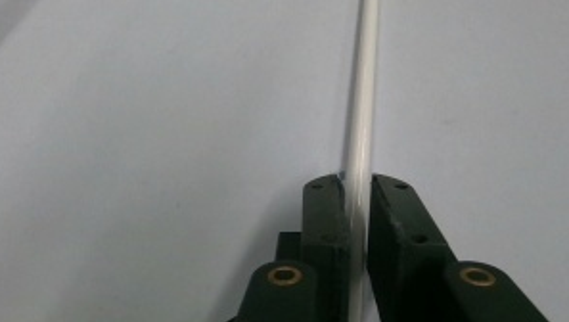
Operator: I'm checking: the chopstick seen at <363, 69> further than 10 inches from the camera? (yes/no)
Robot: no
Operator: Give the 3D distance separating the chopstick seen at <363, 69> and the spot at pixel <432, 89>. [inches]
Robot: 0.9
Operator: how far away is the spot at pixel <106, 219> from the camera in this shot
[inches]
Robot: 4.4
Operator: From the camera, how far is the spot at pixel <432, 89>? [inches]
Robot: 5.3
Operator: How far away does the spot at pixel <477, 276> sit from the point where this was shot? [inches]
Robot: 2.7
